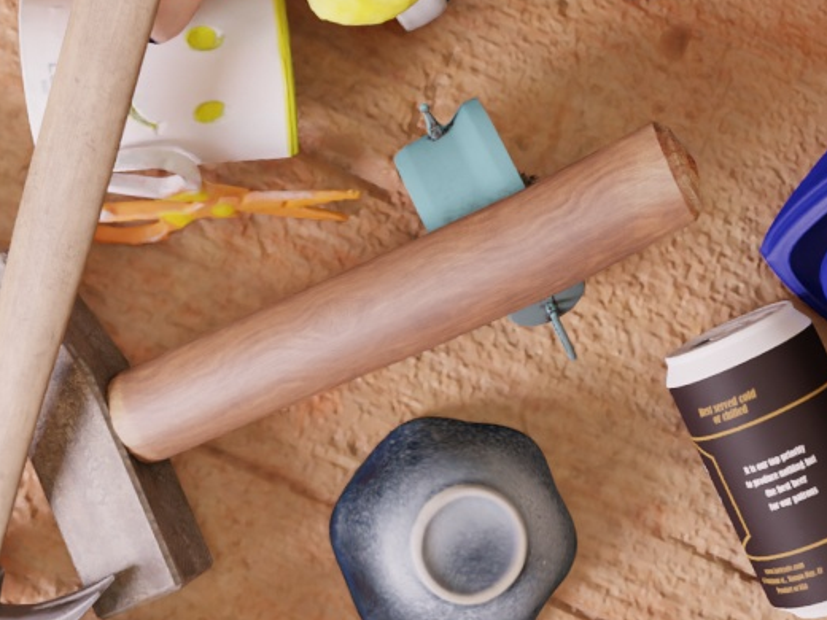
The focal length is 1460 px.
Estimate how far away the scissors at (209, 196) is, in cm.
62.3
